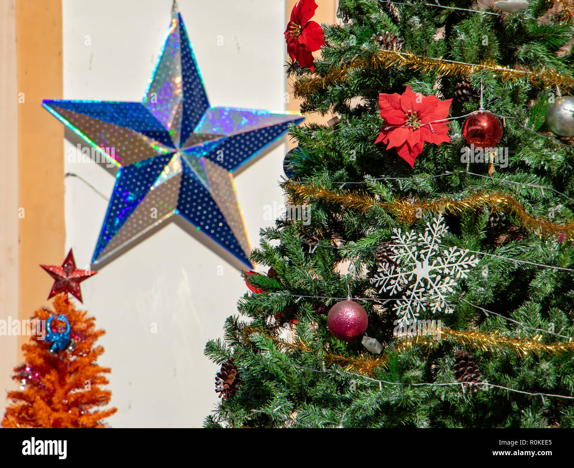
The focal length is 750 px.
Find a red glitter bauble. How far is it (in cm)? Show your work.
Location: (347, 320)
Edge pixels: (326, 319), (368, 322)
Apparent size = √((368 − 326)² + (322 − 319)²) = 42 px
Physical size ≈ 6.0 cm
Depth = focal length × physical size ÷ apparent size = 750 × 6.0 ÷ 42 = 107.1 cm
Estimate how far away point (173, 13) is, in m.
1.850
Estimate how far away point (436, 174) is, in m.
1.126
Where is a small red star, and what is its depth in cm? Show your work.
Location: (67, 277)
Edge pixels: (40, 266), (95, 274)
Apparent size = √((95 − 40)² + (274 − 266)²) = 56 px
Physical size ≈ 13.4 cm
Depth = focal length × physical size ÷ apparent size = 750 × 13.4 ÷ 56 = 179.5 cm
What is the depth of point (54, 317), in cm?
169.3
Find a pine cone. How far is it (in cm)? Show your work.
Location: (466, 370)
Edge pixels: (457, 349), (475, 391)
Apparent size = √((475 − 457)² + (391 − 349)²) = 46 px
Physical size ≈ 6.3 cm
Depth = focal length × physical size ÷ apparent size = 750 × 6.3 ÷ 46 = 102.7 cm
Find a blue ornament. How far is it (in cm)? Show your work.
Location: (174, 156)
Edge pixels: (174, 11), (178, 248)
Apparent size = √((178 − 174)² + (248 − 11)²) = 237 px
Physical size ≈ 57.8 cm
Depth = focal length × physical size ÷ apparent size = 750 × 57.8 ÷ 237 = 182.9 cm
